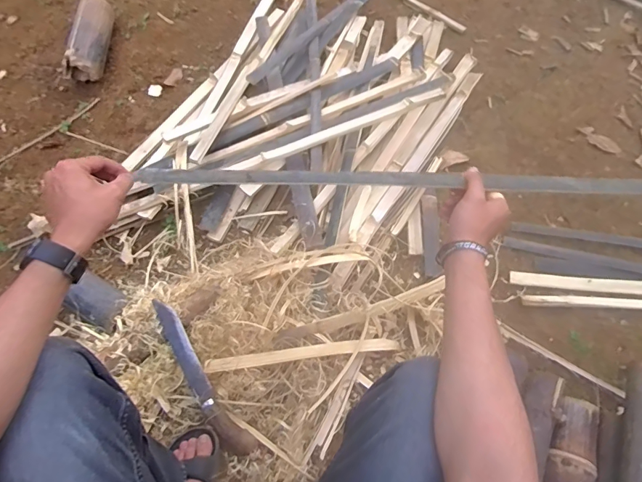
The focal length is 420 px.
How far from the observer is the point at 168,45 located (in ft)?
4.61

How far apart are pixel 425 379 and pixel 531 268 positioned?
667 mm

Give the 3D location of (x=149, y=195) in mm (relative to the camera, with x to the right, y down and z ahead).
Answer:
(-424, -113, 1032)

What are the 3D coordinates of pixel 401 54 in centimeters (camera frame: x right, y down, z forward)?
(25.4, -59.1, 132.0)

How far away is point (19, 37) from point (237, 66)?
74.3 centimetres

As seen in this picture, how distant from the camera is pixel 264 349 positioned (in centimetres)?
84.8

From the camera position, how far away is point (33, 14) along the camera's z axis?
141.9cm

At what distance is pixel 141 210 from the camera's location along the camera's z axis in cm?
101.9

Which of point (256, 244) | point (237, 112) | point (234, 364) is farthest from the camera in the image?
point (237, 112)

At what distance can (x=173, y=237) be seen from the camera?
3.358 feet

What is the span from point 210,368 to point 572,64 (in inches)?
55.84

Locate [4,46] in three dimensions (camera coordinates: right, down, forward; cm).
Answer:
(-102.7, -63.3, 135.2)

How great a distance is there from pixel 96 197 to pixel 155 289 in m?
0.50

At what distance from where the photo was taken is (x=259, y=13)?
1.43 meters

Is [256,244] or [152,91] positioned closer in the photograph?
[256,244]

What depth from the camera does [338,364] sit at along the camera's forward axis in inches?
33.42

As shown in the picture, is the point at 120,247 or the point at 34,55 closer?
the point at 120,247

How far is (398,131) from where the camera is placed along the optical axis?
1.16m

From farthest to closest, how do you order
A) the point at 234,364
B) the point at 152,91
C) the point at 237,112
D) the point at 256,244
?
the point at 152,91 > the point at 237,112 > the point at 256,244 > the point at 234,364

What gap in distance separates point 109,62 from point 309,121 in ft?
2.38

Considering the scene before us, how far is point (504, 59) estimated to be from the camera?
4.494ft

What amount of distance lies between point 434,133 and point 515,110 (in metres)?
0.28

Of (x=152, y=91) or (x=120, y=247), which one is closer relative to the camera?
(x=120, y=247)
